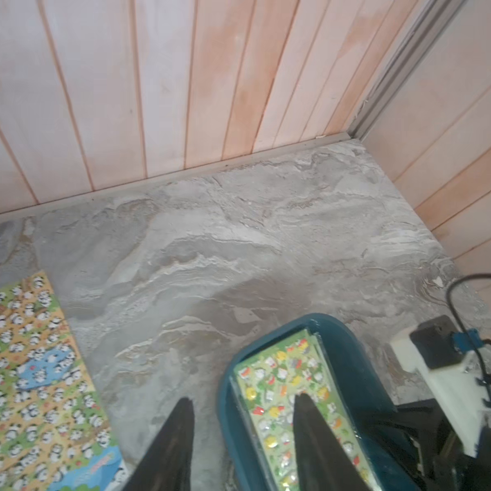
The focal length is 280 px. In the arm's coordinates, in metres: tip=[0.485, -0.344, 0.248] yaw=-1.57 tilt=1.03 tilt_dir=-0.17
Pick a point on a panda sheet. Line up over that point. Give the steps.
Panda sheet: at (24, 374)
Going straight down, the gripper lands at: (187, 419)
Error right in the picture: about -0.160 m
Error up in the picture: about 0.036 m
Picture right, in the arm's axes = (cos(yaw), sin(yaw)) = (cos(-1.57), sin(-1.57)) = (0.001, -1.000)
Picture up, in the arm's axes = (-sin(yaw), cos(yaw)) = (1.000, 0.001)
Move = error right * picture right + error up * picture up = -0.160 * (0.001, -1.000) + 0.036 * (1.000, 0.001) = (0.036, 0.160) m
New position = tip + move = (0.485, -0.344) + (0.036, 0.160) = (0.521, -0.184) m
Length of the move = sqrt(0.036^2 + 0.160^2) = 0.164 m
Lined up already (within 0.02 m)? 0.164 >= 0.02, so no
